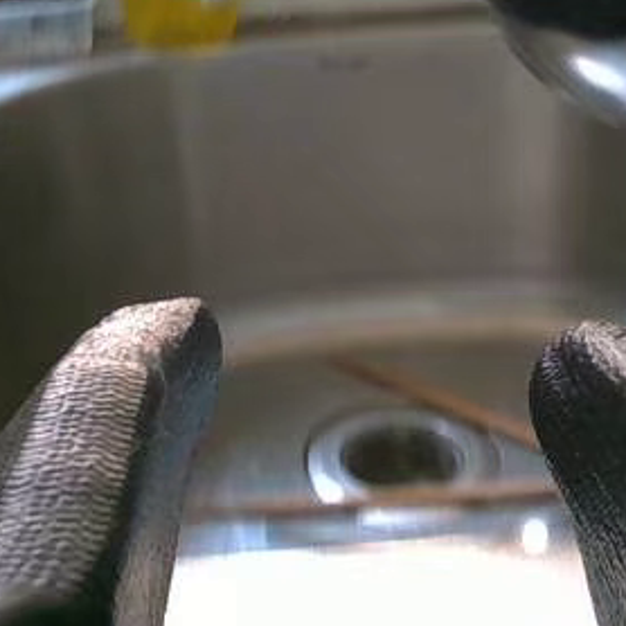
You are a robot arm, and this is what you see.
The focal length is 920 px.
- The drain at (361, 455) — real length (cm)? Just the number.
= 10.0
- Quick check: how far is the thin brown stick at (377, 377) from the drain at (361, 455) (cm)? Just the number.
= 6.5
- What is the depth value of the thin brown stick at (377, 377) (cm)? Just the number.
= 55.9
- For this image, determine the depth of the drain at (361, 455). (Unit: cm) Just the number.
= 50.7
